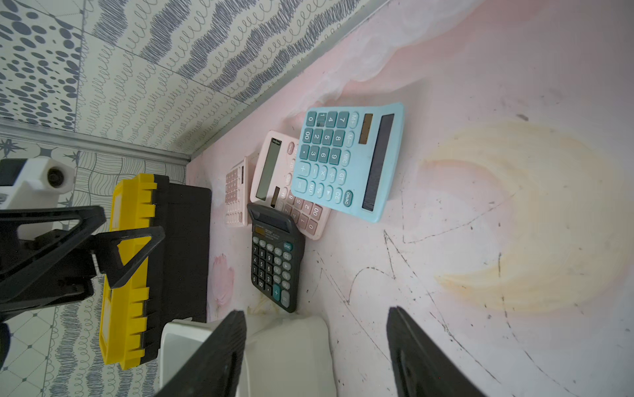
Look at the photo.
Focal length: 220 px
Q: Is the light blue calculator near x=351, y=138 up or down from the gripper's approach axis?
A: up
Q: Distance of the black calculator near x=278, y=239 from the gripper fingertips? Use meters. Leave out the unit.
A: 0.255
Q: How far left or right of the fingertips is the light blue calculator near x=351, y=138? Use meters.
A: 0.042 to the right
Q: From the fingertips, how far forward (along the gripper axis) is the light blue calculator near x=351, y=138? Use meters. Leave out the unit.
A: 0.203
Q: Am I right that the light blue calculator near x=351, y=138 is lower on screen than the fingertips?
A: no
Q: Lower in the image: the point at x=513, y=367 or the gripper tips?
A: the point at x=513, y=367
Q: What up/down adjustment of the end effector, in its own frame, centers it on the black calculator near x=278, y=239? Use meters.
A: 0.123 down
